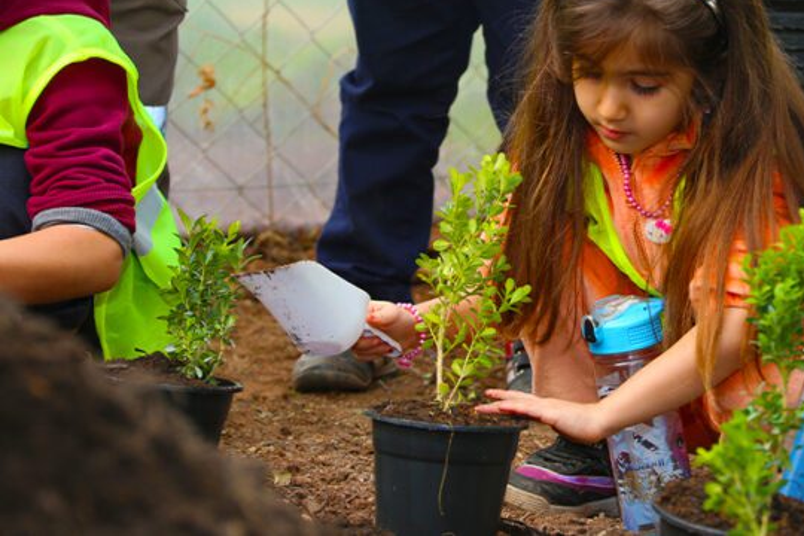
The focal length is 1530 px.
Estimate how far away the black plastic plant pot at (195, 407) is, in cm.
248.0
